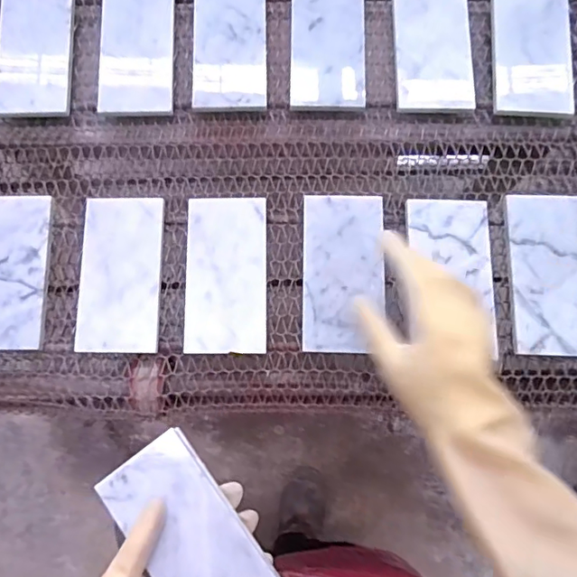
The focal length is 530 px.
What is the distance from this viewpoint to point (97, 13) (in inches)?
22.90

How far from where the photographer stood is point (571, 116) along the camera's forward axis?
57.1 centimetres

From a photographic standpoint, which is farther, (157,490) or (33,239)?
(33,239)

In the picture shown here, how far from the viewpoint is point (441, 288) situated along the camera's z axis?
1.294ft

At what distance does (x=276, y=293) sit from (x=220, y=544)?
22.6cm

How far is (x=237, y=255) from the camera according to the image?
511mm

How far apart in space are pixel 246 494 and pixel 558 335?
776mm

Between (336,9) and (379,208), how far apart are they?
0.757 ft

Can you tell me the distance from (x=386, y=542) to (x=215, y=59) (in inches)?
42.08

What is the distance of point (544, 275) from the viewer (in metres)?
0.52

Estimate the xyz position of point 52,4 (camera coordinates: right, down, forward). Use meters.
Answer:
(-0.260, -0.311, 0.564)

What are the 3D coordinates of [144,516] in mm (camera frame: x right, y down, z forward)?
(-111, 174, 399)

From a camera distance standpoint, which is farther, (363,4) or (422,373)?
(363,4)

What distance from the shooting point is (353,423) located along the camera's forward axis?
1.27 meters

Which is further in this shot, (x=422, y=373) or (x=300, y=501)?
(x=300, y=501)

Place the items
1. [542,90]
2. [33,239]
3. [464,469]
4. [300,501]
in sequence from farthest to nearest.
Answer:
1. [300,501]
2. [542,90]
3. [33,239]
4. [464,469]

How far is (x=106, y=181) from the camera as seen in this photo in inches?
21.18

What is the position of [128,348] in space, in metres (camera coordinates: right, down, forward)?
(-0.151, 0.057, 0.488)

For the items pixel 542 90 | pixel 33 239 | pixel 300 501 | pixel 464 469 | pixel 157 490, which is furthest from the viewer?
pixel 300 501

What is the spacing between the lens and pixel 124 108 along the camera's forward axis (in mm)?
543

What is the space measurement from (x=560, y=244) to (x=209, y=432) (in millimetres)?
831

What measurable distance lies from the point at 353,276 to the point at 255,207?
11.9 centimetres

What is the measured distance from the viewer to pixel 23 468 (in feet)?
3.92
